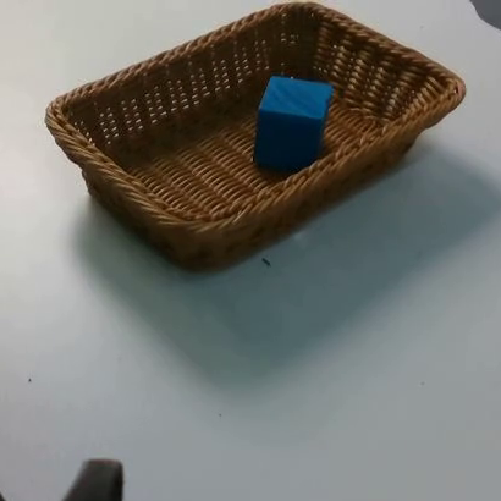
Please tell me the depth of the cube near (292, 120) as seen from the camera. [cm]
57.0 cm

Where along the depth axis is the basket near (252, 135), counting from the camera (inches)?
25.3 in

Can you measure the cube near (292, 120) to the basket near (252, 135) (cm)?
7.5 cm

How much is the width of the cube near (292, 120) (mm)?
52 mm

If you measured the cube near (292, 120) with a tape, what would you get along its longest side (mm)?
73 mm

